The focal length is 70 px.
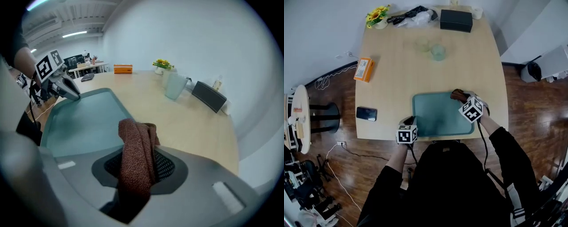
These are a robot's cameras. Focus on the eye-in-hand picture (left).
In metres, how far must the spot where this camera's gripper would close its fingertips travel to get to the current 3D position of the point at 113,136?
0.056

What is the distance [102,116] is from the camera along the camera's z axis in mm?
162

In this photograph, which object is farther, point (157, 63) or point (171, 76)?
point (157, 63)

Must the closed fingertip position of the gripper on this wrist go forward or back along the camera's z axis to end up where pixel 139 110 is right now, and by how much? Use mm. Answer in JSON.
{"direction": "forward", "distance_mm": 91}

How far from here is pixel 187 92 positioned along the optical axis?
1.295 ft

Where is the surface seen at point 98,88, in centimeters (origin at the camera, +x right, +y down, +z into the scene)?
(-21.2, -11.7, 28.4)

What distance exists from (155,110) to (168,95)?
11.9cm

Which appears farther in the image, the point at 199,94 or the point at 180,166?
the point at 199,94

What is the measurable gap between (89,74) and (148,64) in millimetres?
832

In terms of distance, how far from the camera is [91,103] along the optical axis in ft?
0.637

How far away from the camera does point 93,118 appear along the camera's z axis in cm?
15.2

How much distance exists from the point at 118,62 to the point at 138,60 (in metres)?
0.933

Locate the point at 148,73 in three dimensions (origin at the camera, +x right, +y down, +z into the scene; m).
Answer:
(0.069, -0.383, 0.615)

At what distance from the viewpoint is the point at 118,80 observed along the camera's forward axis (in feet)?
1.235

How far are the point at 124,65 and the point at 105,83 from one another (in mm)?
281

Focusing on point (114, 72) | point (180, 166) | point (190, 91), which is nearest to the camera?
point (180, 166)

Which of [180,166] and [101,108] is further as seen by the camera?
[101,108]

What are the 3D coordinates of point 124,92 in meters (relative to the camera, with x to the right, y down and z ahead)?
(-0.071, -0.085, 0.272)

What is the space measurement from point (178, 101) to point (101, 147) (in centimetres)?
31.0

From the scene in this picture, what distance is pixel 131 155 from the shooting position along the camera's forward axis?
63 millimetres

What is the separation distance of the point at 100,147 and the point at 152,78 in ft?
1.788

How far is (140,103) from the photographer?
0.743ft

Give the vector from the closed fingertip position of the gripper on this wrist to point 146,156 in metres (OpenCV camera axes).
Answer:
(0.013, 0.001, -0.036)

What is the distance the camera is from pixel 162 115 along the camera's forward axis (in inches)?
7.61

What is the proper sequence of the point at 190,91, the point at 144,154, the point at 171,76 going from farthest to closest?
the point at 190,91 > the point at 171,76 > the point at 144,154

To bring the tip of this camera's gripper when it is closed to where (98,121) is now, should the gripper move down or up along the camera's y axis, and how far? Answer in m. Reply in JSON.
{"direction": "up", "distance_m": 0.029}

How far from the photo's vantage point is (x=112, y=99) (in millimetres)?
222
